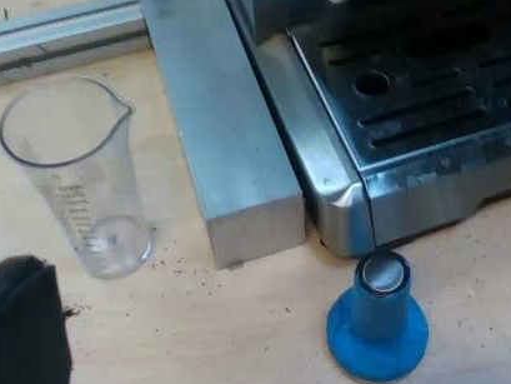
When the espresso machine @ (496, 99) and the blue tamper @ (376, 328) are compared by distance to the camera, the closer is the blue tamper.
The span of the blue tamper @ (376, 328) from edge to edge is 0.05 m.
